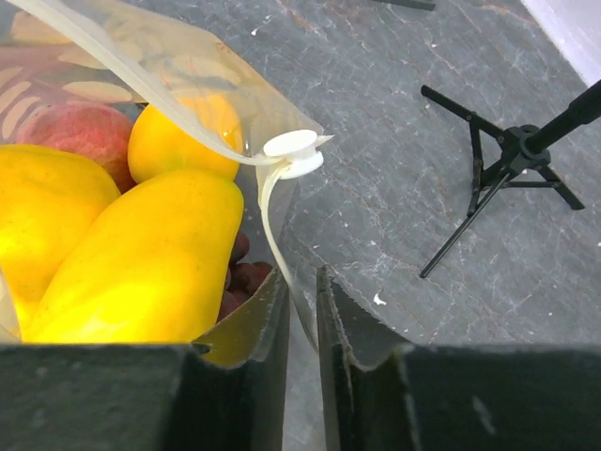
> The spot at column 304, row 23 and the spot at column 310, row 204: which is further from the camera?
The spot at column 304, row 23.
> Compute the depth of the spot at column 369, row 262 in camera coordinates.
Approx. 12.7 inches.
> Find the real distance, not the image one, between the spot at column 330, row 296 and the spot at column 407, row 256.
Approx. 9.3 inches.
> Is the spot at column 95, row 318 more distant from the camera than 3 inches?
Yep.
